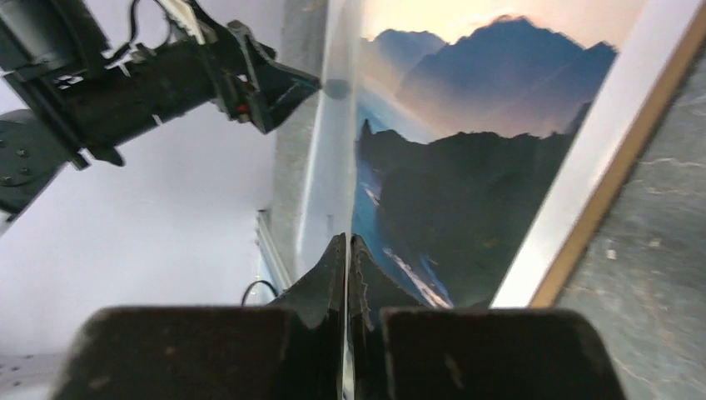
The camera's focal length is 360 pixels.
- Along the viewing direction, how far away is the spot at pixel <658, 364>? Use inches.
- 5.1 in
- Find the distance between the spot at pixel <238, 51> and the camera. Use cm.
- 28.8 cm
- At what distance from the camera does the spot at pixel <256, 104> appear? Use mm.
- 316 mm
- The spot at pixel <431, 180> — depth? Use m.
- 0.233 m
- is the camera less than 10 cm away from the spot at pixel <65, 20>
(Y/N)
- N
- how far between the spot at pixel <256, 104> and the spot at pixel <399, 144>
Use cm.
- 13.6 cm
